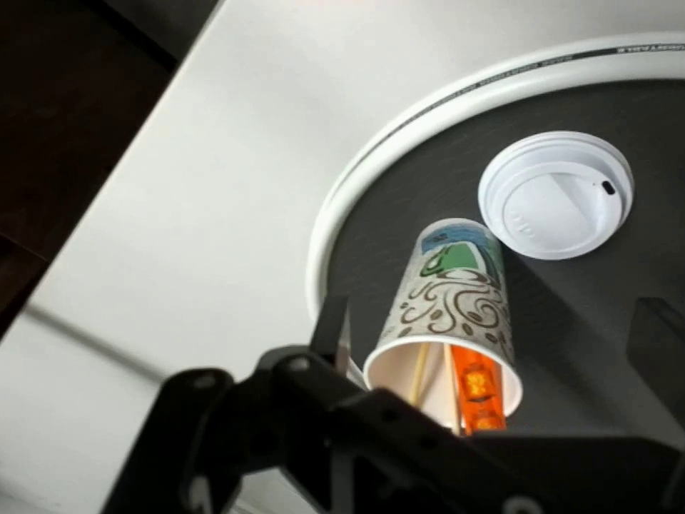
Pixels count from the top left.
Operator: Guess how far the point at column 633, row 158 is from the lens. Tell me briefly.
Robot: The point at column 633, row 158 lies at roughly 28.7 cm from the camera.
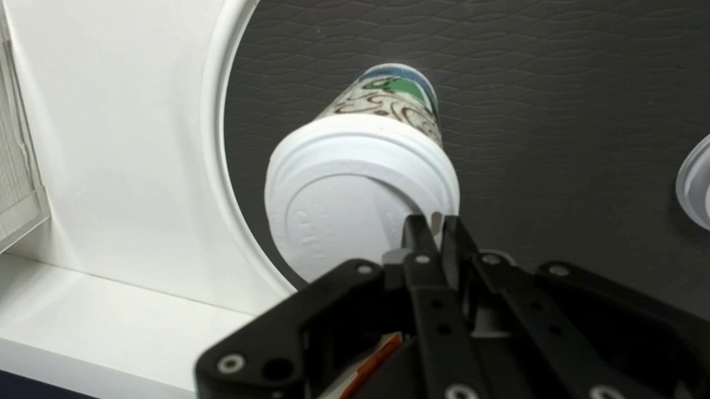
Operator: Guess how far the point at column 352, row 123 is from the lens. Tell me briefly.
Robot: The point at column 352, row 123 lies at roughly 16.4 cm from the camera.
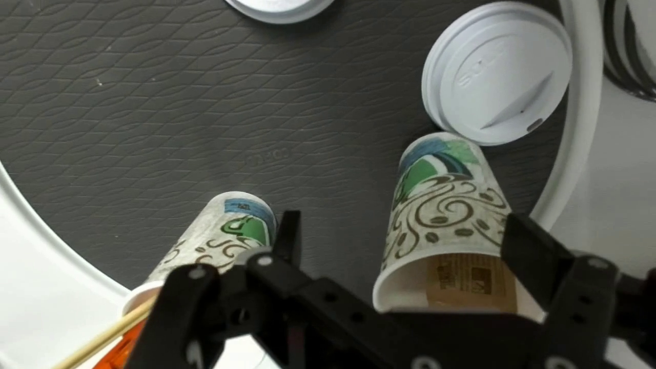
Operator: Guess how far the point at column 521, row 78 is from the lens. Tell me briefly.
Robot: The point at column 521, row 78 lies at roughly 23.4 cm from the camera.
